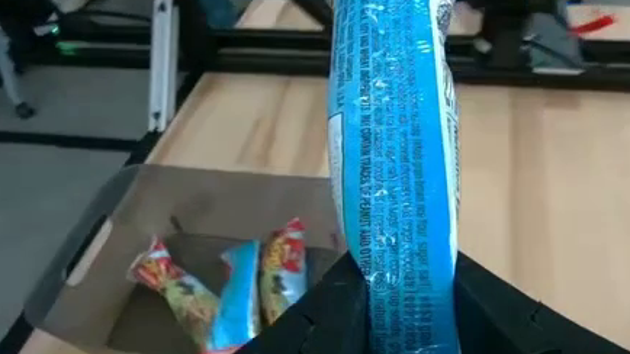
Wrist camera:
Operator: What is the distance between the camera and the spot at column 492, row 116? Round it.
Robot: Estimated at 0.49 metres.
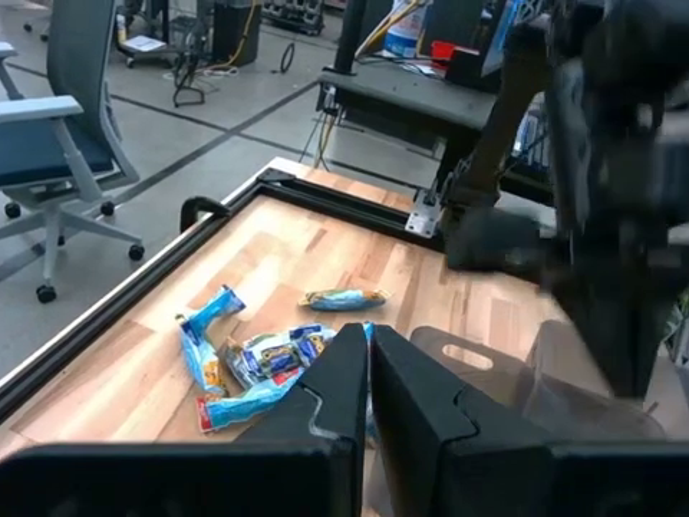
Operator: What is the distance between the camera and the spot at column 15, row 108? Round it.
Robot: Estimated at 1.17 metres.
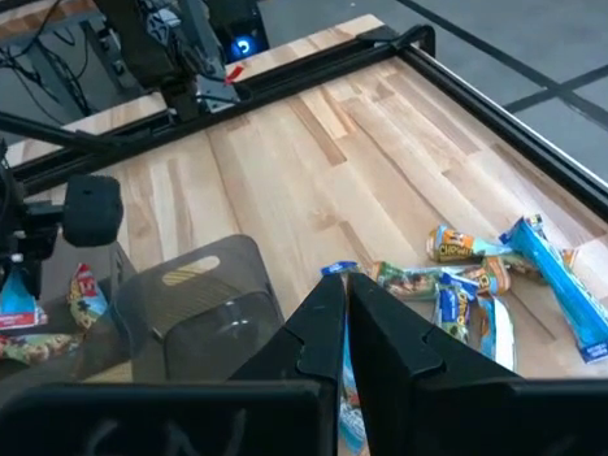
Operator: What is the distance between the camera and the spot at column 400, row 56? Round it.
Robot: Estimated at 0.71 metres.
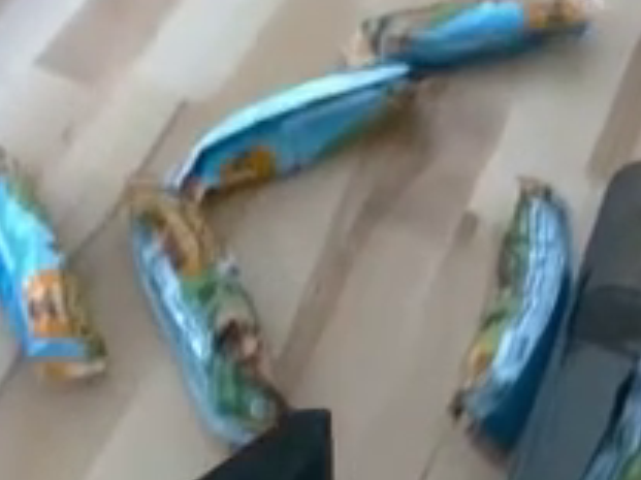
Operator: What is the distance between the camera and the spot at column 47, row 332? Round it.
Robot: Estimated at 0.40 metres.
